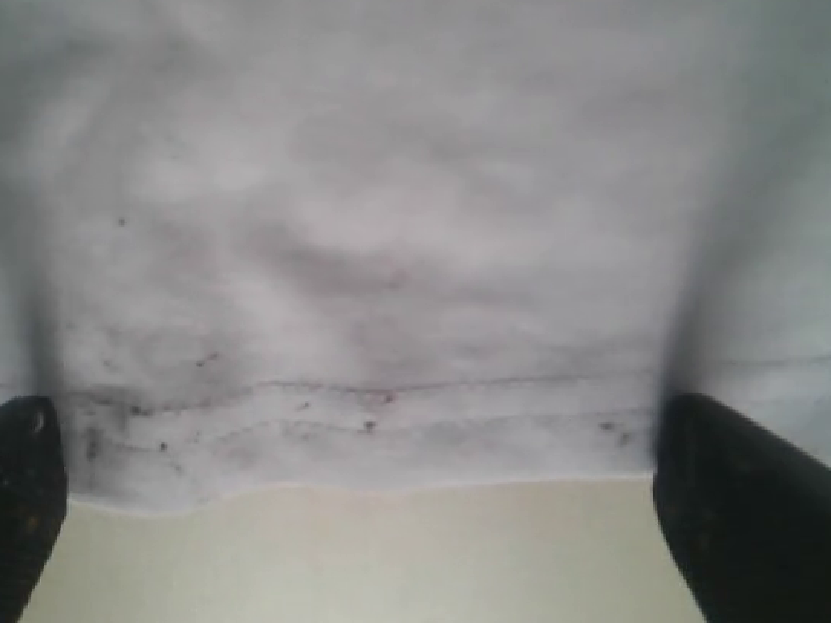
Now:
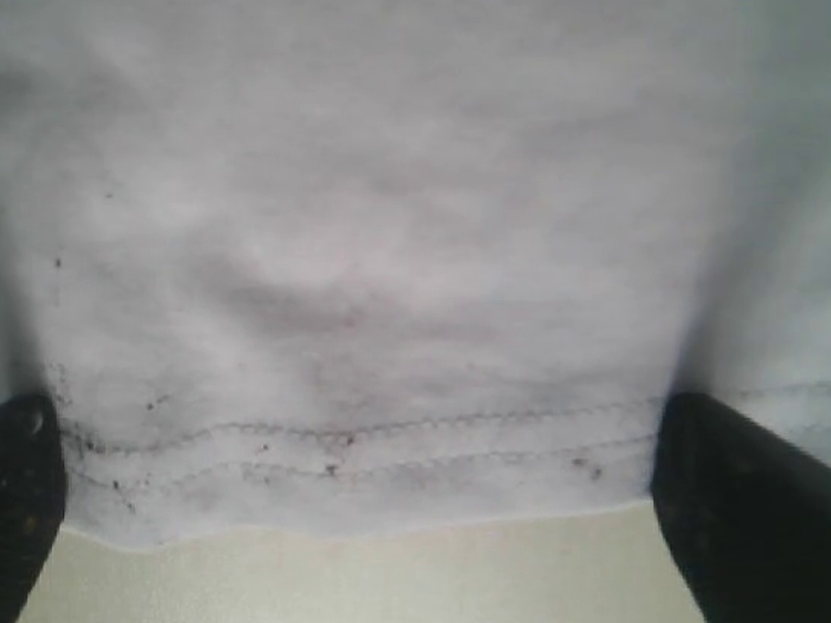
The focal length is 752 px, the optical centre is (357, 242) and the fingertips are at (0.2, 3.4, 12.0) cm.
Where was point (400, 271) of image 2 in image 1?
[440, 238]
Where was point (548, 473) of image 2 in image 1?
[579, 436]
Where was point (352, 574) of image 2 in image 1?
[383, 528]
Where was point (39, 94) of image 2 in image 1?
[112, 57]
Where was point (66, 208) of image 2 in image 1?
[132, 170]
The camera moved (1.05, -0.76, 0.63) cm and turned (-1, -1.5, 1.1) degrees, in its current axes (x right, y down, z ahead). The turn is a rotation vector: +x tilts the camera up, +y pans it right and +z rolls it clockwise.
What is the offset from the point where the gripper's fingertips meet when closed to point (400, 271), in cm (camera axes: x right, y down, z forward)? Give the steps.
Match in image 1: (440, 238)
Lens distortion: small
Without the rotation = (440, 238) rotated by (1, 1.5, -1.1) degrees = (460, 223)
Shift in x = 460 − 400 = 60 px
Pixels from centre = 460 − 357 = 103 px
Depth = (focal length × move right − pixels from centre × move ahead) ÷ shift = (752 × 1.05 − 103 × 0.63) ÷ 60 = (789.6 − 64.89) ÷ 60 = 724.71 ÷ 60 = 12.1 cm
Right of the camera = (x − centre x) × depth ÷ focal length = (400 − 357) × 12.1 ÷ 752 = 0.7 cm
Down from the camera = (y − centre y) × depth ÷ focal length = (271 − 242) × 12.1 ÷ 752 = 0.5 cm
From the fingertips = (right, down, depth) − fingertips = (0.7, 0.5, 12.1) − (0.2, 3.4, 12.0) = (0.5, -2.9, 0.1) cm
Would closing now pinch that exact spot? no
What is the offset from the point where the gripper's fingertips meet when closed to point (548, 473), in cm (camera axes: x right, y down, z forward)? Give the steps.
Match in image 1: (579, 436)
Lens distortion: small
Without the rotation = (579, 436) rotated by (1, 1.5, -1.1) degrees = (603, 419)
Shift in x = 603 − 548 = 55 px
Pixels from centre = 603 − 357 = 246 px
Depth = (focal length × move right − pixels from centre × move ahead) ÷ shift = (752 × 1.05 − 246 × 0.63) ÷ 55 = (789.6 − 154.98) ÷ 55 = 634.62 ÷ 55 = 11.5 cm
Right of the camera = (x − centre x) × depth ÷ focal length = (548 − 357) × 11.5 ÷ 752 = 2.9 cm
Down from the camera = (y − centre y) × depth ÷ focal length = (473 − 242) × 11.5 ÷ 752 = 3.5 cm
From the fingertips = (right, down, depth) − fingertips = (2.9, 3.5, 11.5) − (0.2, 3.4, 12.0) = (2.7, 0.1, -0.5) cm
Would closing now pinch that exact spot? maybe
